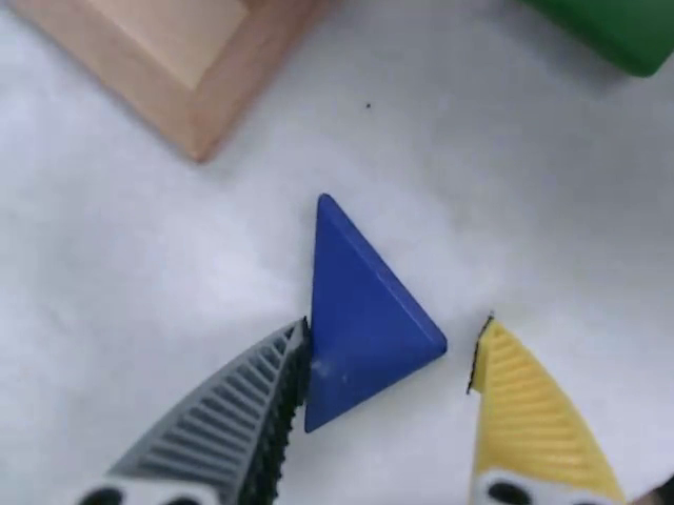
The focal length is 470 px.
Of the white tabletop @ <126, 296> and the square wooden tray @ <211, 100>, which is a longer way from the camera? the white tabletop
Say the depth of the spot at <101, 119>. roughly 0.116 m
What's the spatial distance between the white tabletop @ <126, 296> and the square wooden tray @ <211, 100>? roughly 0.059 m
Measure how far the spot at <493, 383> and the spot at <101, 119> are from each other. roughly 0.109 m
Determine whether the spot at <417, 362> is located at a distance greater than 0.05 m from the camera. yes
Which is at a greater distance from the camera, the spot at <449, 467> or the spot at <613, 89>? the spot at <449, 467>
